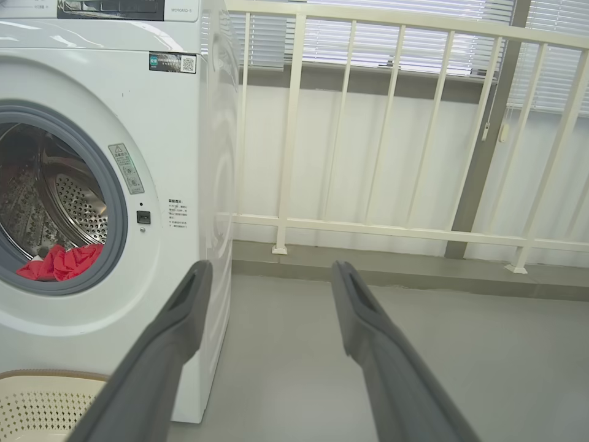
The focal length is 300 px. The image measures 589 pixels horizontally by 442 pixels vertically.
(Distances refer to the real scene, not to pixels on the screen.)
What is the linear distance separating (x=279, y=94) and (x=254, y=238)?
73.4 cm

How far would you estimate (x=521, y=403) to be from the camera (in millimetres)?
818

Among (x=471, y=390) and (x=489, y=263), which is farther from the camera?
(x=489, y=263)

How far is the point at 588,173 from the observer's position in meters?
1.570

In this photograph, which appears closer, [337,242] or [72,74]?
[72,74]

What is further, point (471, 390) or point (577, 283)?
point (577, 283)

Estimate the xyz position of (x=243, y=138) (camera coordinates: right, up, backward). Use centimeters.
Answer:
(-25.4, 40.0, -147.1)

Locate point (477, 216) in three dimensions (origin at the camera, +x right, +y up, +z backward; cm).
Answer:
(95.0, 2.1, -168.8)

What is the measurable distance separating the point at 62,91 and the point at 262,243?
125.1 cm

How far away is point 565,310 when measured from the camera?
54.71 inches

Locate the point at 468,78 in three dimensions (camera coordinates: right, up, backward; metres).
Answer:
(0.759, 0.625, -1.445)

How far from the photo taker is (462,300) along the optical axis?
139.9 cm

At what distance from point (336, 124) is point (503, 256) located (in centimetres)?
115.2

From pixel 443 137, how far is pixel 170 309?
1.754 metres

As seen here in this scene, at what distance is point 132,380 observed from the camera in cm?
5.9

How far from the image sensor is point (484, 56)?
1418 millimetres

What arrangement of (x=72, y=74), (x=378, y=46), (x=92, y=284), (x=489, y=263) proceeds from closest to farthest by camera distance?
1. (x=72, y=74)
2. (x=92, y=284)
3. (x=378, y=46)
4. (x=489, y=263)

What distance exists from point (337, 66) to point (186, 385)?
1379 millimetres

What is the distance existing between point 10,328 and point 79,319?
0.139 meters

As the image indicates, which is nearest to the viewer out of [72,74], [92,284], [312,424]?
[72,74]

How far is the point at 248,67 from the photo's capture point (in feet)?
4.692

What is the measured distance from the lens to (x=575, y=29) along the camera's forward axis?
1.482 metres

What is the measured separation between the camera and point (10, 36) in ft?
1.287
